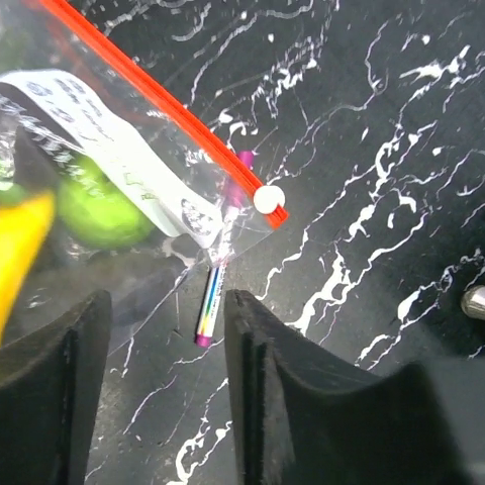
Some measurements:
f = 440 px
> How much does the wrist need to advance for the fingertips to be even with the pen seen at (210, 304)?
0.082 m.
> How far should you strafe to line up with the pen seen at (210, 304)?
Right 0.023 m.
